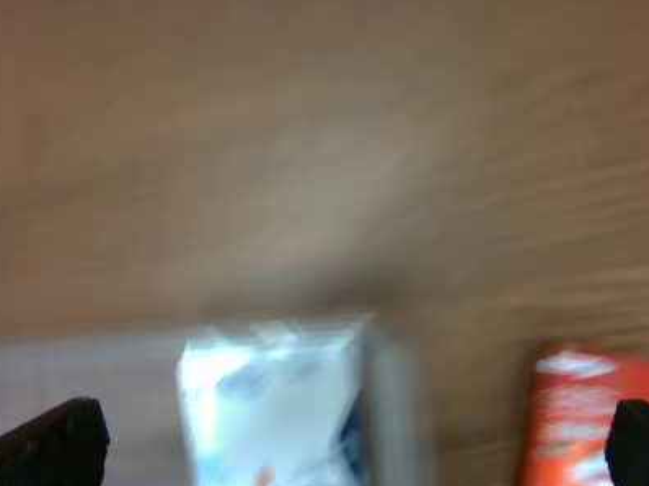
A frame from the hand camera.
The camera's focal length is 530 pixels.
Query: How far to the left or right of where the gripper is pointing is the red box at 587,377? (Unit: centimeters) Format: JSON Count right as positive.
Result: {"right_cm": 11.7}
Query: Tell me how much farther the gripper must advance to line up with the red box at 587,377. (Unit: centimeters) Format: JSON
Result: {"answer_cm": 13.7}
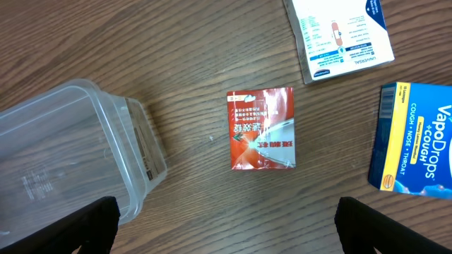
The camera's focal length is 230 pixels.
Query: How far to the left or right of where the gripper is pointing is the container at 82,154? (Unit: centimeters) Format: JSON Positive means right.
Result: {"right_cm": -19.4}
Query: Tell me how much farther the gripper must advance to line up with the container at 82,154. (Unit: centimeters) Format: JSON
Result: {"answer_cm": 19.3}
